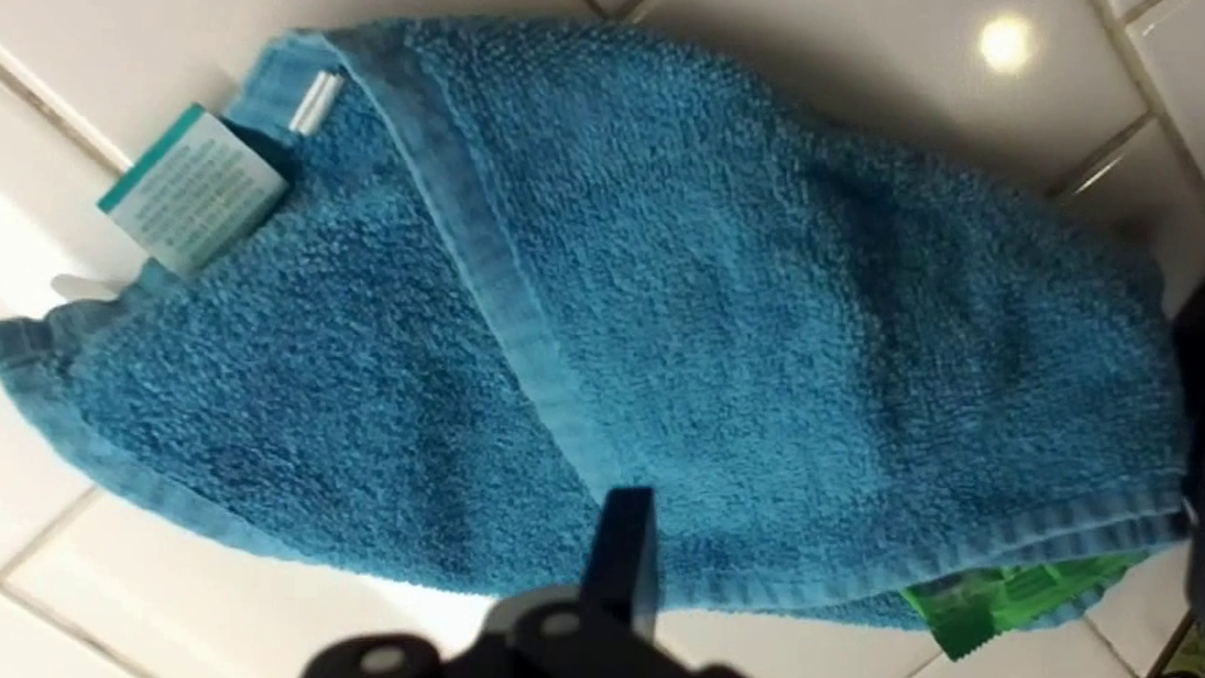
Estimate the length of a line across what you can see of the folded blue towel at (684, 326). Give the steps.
Physical span ≈ 23.1 cm
Opposite edges: (207, 263), (1183, 392)
Span in the image = sqrt((1183 - 207)^2 + (392 - 263)^2) = 984 px
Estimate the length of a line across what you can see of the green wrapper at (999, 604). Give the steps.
Physical span ≈ 5.9 cm
Opposite edges: (926, 625), (1129, 569)
Span in the image = sqrt((1129 - 926)^2 + (625 - 569)^2) = 211 px
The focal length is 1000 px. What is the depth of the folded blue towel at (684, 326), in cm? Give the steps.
Depth = focal length * physical span / span in the image = 1000 * 23.1 / 984 = 23.5 cm
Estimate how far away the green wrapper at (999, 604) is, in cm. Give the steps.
Depth = focal length * physical span / span in the image = 1000 * 5.9 / 211 = 28.0 cm
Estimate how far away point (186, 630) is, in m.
0.29
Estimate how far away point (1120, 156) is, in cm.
27.9
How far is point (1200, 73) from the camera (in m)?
0.27
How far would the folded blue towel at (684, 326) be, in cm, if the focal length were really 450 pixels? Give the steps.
Depth = focal length * physical span / span in the image = 450 * 23.1 / 984 = 10.6 cm
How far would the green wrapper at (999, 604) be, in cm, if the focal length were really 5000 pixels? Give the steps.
Depth = focal length * physical span / span in the image = 5000 * 5.9 / 211 = 139.8 cm
